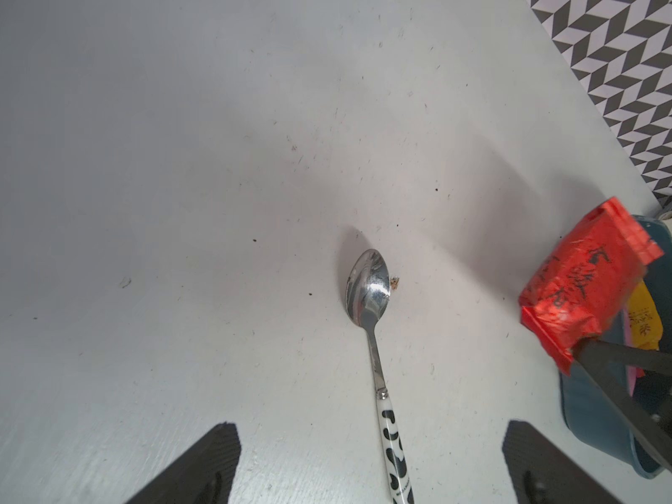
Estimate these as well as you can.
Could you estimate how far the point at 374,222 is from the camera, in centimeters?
21.6 cm.
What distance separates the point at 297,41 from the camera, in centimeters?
20.4 cm.
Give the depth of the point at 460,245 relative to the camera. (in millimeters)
257 mm.
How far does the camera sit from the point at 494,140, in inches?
11.7 in.
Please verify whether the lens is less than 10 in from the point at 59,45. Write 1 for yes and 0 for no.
1
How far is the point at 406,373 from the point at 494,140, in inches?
9.5 in.
